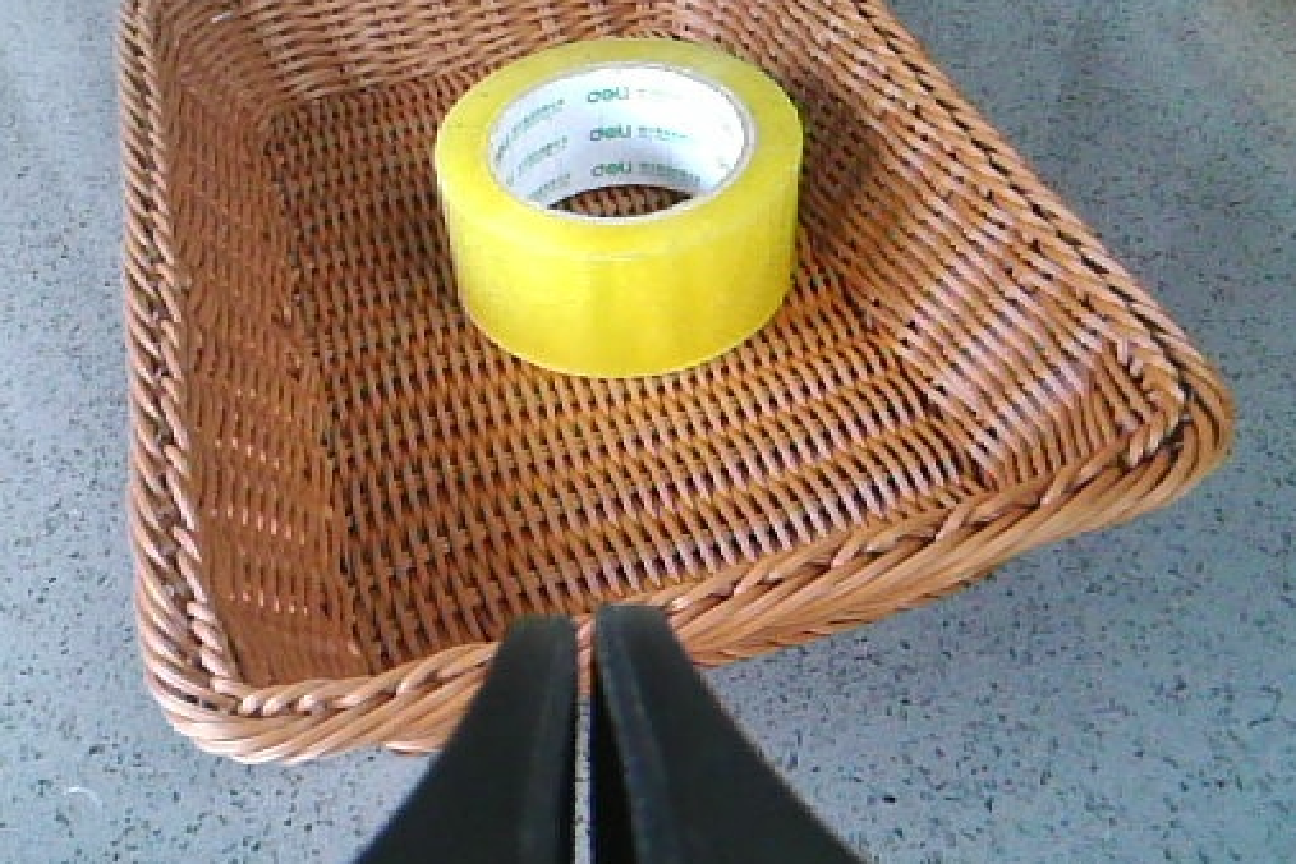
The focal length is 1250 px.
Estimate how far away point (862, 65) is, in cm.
39.9
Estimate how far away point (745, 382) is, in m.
0.367
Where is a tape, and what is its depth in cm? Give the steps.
Location: (658, 290)
Edges: (443, 208), (796, 208)
Apparent size = 796 - 443 = 353 px
Real size ≈ 10.2 cm
Depth = focal length · real size / apparent size = 1250 · 10.2 / 353 = 36.1 cm
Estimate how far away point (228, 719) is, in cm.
24.0
